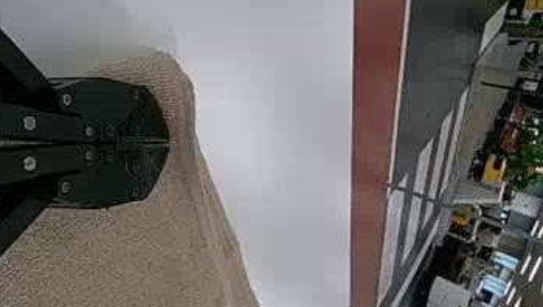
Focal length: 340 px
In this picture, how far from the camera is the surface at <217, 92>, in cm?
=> about 26.6 cm
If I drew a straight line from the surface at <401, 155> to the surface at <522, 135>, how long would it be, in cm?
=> about 776.0 cm
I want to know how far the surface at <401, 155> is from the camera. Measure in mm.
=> about 3619 mm
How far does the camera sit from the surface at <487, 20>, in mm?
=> about 5487 mm
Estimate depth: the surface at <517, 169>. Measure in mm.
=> about 8378 mm
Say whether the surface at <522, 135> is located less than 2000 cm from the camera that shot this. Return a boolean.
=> true
